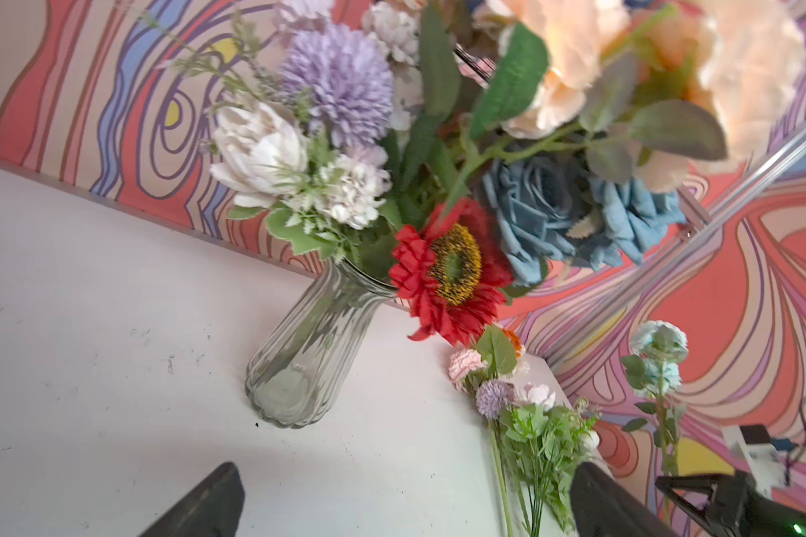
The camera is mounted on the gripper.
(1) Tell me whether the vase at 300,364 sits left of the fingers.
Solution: Yes.
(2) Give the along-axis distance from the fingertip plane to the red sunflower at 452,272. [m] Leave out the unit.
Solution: 0.140
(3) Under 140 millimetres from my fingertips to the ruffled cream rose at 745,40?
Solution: No.
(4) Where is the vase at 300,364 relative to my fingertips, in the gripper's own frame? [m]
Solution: left by 0.102, down by 0.122, forward by 0.204
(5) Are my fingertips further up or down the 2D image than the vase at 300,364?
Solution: Down.
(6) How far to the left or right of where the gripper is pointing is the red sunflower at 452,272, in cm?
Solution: right by 3.1
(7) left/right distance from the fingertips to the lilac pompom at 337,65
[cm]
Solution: left by 3.5
